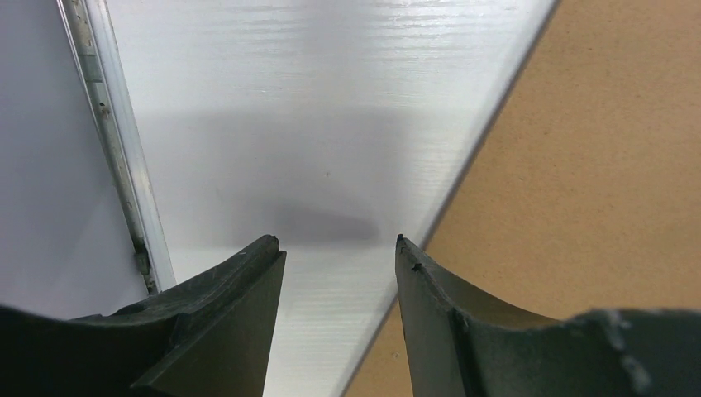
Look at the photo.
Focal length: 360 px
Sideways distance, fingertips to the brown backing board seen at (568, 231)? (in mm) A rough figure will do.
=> 103 to the right
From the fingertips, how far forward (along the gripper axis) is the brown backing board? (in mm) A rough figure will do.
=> 10
